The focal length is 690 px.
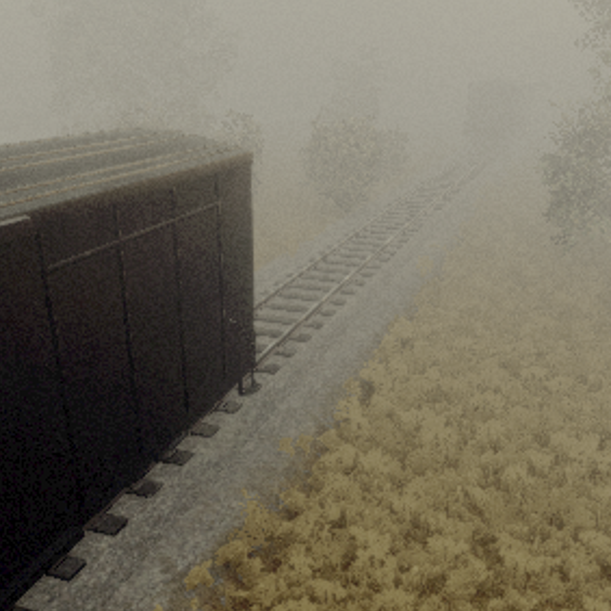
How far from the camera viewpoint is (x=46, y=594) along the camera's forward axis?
837cm

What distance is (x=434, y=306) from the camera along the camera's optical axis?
21.9 m

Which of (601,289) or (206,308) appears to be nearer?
(206,308)

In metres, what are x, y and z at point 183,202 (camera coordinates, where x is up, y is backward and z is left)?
(1.29, -9.69, 1.64)

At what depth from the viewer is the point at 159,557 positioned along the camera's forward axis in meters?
9.33

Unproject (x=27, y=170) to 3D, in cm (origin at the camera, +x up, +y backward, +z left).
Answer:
(141, -805, 306)

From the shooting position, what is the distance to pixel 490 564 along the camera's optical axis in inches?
398

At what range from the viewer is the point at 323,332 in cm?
1773

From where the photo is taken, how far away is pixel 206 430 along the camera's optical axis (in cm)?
1253

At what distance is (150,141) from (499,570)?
807 cm

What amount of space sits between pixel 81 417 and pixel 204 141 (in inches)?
211

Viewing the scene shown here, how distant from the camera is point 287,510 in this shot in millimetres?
11011

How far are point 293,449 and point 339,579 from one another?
298 cm

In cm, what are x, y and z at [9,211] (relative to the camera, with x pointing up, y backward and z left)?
(81, -669, 273)

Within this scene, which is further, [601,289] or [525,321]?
[601,289]

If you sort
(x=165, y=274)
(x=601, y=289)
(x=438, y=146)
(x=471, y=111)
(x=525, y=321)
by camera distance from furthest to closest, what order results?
(x=438, y=146) > (x=471, y=111) > (x=601, y=289) > (x=525, y=321) > (x=165, y=274)

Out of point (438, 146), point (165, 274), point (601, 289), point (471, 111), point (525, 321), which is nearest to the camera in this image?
point (165, 274)

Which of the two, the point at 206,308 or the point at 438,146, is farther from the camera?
the point at 438,146
